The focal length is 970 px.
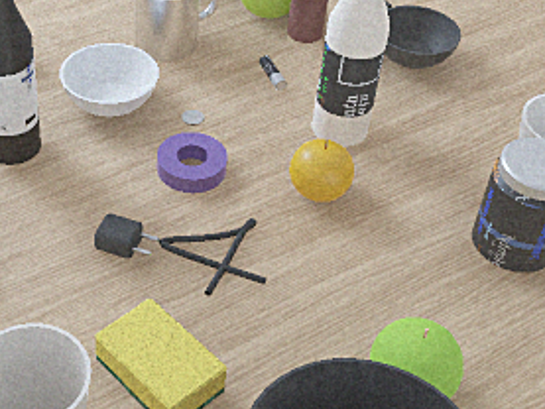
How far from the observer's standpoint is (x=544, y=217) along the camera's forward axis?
0.886m

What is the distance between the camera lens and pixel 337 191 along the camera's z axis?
0.957 m

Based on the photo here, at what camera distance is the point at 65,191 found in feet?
3.152

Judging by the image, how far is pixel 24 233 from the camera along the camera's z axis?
0.916 metres

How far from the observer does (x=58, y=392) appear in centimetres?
74.6

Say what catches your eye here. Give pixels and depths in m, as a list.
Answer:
- sponge (160, 364): 0.787 m
- bowl (420, 36): 1.190 m

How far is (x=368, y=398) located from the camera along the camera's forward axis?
0.762 meters
